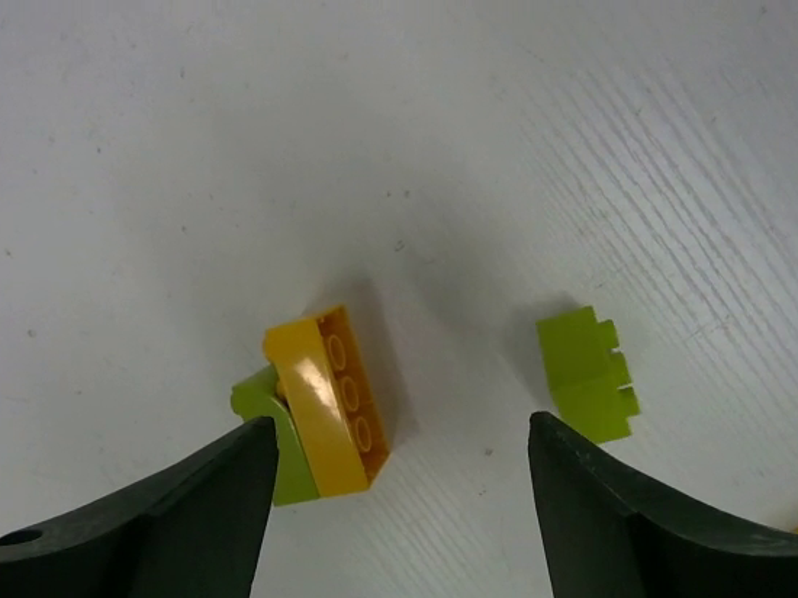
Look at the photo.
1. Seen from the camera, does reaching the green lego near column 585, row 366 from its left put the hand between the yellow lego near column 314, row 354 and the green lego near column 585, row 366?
yes
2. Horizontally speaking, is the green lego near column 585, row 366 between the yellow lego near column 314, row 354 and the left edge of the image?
no
